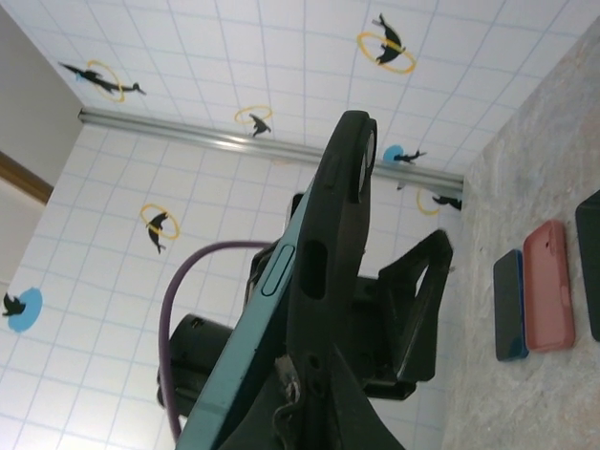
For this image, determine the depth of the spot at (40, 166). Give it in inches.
81.4 in, roughly.
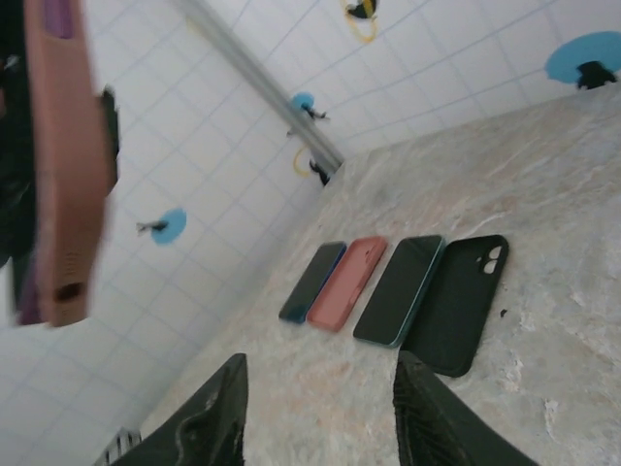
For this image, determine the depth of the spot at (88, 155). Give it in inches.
2.8 in, roughly.
